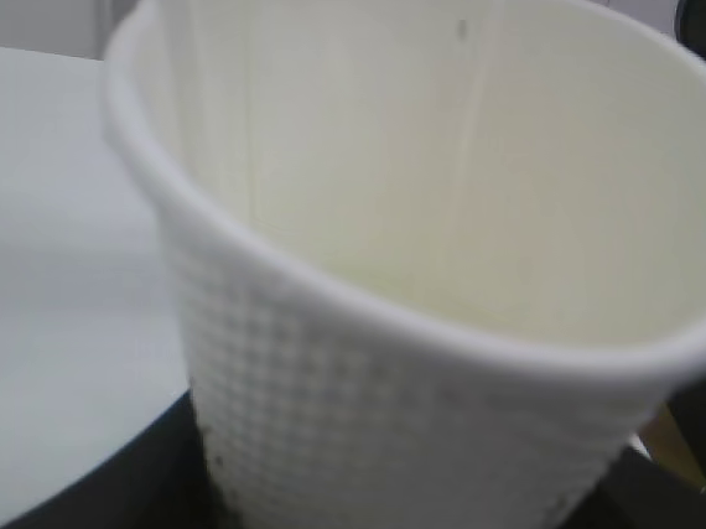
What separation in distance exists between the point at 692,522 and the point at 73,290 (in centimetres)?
26.7

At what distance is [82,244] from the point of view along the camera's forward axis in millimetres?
304

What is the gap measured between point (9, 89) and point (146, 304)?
0.747ft

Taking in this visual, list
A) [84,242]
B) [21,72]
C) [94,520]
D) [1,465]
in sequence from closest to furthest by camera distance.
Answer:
[94,520] → [1,465] → [84,242] → [21,72]

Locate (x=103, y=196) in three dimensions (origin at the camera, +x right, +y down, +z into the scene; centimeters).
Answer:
(-13.7, -3.8, 33.9)

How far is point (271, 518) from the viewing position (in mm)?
74

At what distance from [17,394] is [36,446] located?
2.5 centimetres

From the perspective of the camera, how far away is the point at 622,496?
0.067 m

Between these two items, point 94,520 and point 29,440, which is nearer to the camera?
point 94,520

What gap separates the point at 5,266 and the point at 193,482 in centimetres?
24.0

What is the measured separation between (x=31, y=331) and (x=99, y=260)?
0.177 feet

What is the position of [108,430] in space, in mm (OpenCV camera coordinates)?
(-88, 60, 223)

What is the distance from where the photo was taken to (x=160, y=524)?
7.2 cm

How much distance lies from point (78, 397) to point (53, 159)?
0.180m

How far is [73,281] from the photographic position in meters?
0.281

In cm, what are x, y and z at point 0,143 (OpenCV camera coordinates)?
(-20.3, -7.0, 35.6)

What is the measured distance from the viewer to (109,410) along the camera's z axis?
231mm

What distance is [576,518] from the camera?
0.244 ft

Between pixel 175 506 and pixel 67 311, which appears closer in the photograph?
pixel 175 506

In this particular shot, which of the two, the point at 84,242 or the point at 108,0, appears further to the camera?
the point at 108,0

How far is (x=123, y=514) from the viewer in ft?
0.214

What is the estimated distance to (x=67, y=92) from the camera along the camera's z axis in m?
0.423

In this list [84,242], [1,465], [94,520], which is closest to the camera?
[94,520]
